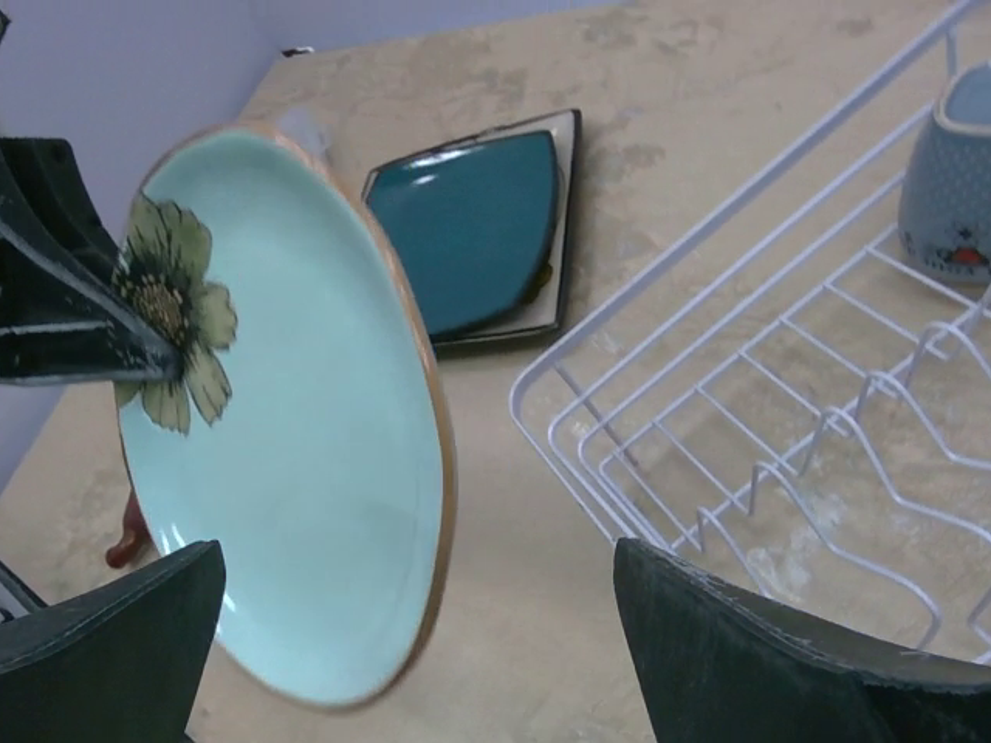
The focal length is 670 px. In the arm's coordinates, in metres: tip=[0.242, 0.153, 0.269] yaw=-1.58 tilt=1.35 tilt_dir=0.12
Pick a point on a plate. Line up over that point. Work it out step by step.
Plate: at (304, 475)
Going straight down, the gripper lands at: (674, 697)
Error right in the image ~ -0.061 m
Error up in the image ~ 0.045 m
Image right, in the arm's axes = (cos(yaw), sin(yaw)) = (cos(-1.58), sin(-1.58)) = (-0.009, -1.000)
Image up, in the arm's axes = (-sin(yaw), cos(yaw)) = (1.000, -0.009)
Move = error right * image right + error up * image up = -0.061 * (-0.009, -1.000) + 0.045 * (1.000, -0.009) = (0.046, 0.061) m
Goal = tip + move = (0.242, 0.153) + (0.046, 0.061) = (0.288, 0.214) m
Distance to move = sqrt(0.046**2 + 0.061**2) = 0.076 m
Lined up already (within 0.02 m)? 0.076 >= 0.02, so no
